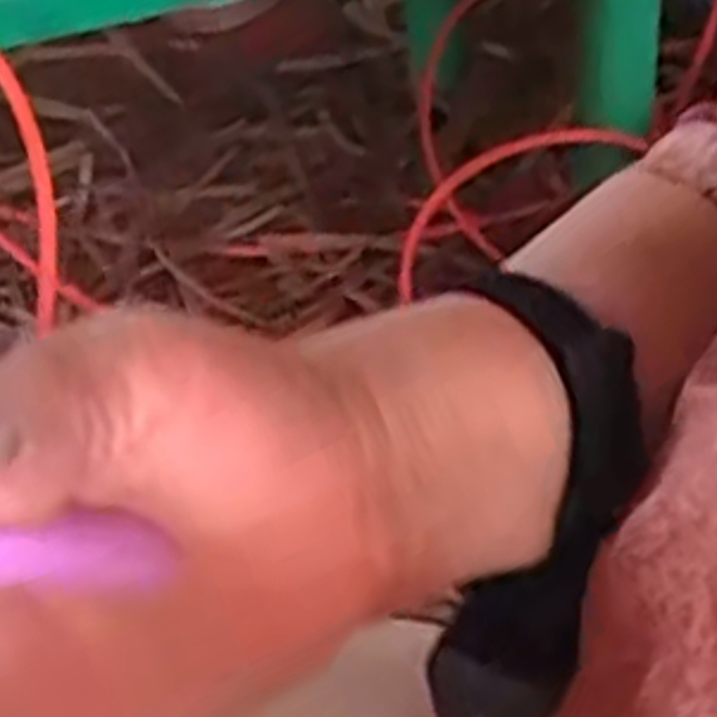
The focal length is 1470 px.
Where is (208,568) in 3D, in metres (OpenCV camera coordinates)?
(-0.027, 0.038, 0.267)

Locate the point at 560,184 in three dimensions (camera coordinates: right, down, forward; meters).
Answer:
(0.210, -0.181, 1.557)

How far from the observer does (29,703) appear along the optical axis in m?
0.26

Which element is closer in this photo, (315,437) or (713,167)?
(315,437)

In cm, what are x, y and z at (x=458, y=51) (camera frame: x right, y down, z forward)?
(10.6, -32.9, 159.1)

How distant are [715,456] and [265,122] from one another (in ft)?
4.97

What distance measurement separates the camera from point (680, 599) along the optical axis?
285mm

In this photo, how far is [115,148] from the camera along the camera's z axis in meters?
1.71

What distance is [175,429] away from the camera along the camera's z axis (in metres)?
0.25

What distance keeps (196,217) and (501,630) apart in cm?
127.3

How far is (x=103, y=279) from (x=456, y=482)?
3.968ft

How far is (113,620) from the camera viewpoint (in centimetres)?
26.4

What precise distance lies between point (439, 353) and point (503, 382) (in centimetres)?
1.6

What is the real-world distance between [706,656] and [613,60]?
93.0 centimetres

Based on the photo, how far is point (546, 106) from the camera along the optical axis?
5.744ft

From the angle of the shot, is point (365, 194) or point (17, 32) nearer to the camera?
point (17, 32)

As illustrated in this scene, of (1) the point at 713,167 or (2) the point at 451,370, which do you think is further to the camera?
(1) the point at 713,167

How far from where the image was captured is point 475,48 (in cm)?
163.3

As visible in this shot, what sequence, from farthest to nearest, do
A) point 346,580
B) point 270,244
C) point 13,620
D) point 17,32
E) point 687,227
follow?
point 270,244, point 17,32, point 687,227, point 346,580, point 13,620

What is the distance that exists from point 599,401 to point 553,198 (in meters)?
1.25

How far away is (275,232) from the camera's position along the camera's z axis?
1521 mm

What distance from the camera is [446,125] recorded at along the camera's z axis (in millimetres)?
1632

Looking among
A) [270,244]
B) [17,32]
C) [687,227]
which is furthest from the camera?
[270,244]
